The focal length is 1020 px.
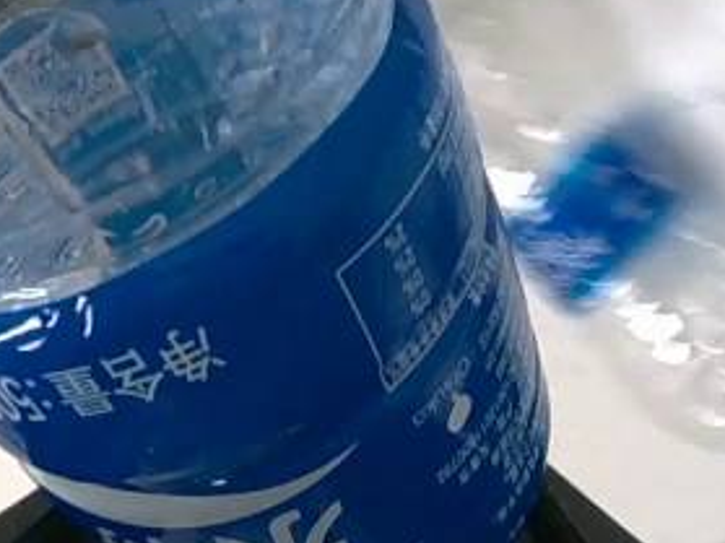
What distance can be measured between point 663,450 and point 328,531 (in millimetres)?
364

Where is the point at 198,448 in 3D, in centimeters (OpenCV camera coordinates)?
(-1.3, 1.4, 8.2)

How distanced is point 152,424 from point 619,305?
1.170 ft

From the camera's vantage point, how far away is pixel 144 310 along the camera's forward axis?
0.07 metres

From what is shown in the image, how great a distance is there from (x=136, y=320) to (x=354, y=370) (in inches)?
0.74

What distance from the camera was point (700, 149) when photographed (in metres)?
0.38

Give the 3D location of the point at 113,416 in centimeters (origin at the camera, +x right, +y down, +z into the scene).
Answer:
(-2.0, 1.2, 7.9)

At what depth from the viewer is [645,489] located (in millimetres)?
439

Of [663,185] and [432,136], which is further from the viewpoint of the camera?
[663,185]

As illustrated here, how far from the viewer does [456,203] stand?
3.54 inches

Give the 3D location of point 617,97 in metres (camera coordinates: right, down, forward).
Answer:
(0.095, -0.064, 0.385)

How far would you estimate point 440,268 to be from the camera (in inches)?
3.46

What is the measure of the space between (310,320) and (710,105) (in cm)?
32.2

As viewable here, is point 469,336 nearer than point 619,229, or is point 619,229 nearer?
point 469,336

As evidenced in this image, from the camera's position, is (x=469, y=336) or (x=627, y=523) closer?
(x=469, y=336)

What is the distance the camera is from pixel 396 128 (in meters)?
0.08

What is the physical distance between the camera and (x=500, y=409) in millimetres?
102

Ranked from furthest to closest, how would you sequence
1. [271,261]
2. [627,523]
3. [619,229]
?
[627,523] > [619,229] > [271,261]

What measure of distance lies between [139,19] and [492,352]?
0.147 feet

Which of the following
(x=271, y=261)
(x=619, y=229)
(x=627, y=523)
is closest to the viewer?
(x=271, y=261)

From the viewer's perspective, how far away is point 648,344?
0.41 metres

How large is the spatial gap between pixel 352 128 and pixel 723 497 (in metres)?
0.39

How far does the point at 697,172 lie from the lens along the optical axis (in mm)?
379
